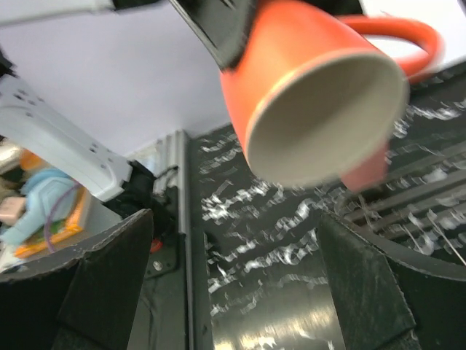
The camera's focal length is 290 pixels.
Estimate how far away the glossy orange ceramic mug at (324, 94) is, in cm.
14.1
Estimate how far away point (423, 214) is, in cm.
36.9
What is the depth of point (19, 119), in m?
0.334
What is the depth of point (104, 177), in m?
0.414
